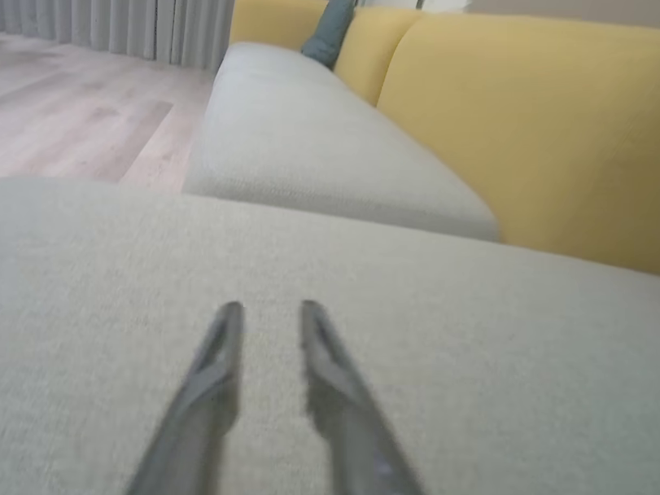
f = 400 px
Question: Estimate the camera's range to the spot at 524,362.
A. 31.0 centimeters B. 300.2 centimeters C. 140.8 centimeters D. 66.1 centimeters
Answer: A.

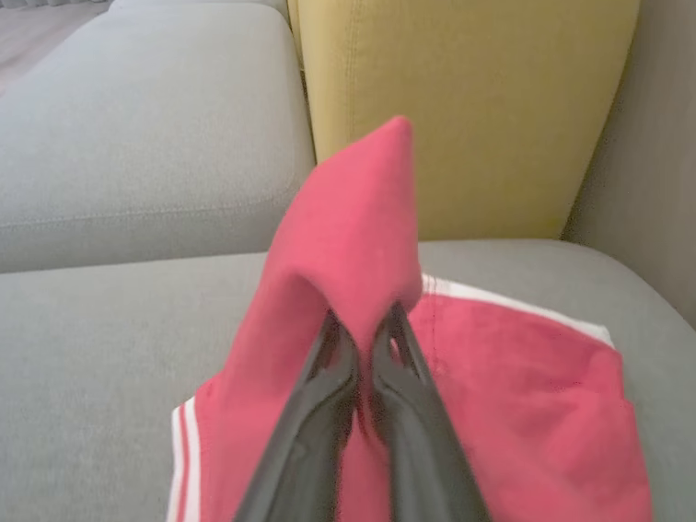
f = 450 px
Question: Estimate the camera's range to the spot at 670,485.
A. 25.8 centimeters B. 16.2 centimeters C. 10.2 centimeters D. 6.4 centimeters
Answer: A.

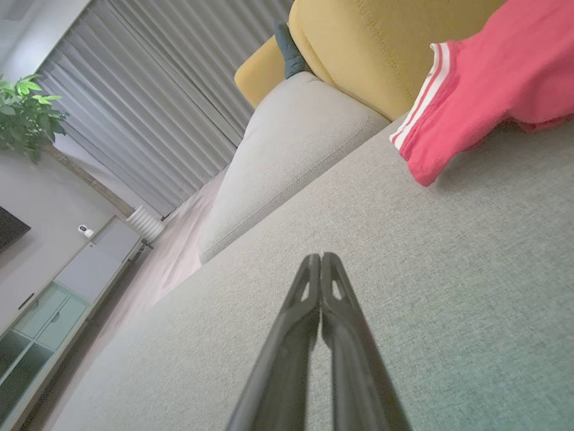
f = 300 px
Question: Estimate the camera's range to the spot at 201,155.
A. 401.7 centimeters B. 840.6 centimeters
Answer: A.

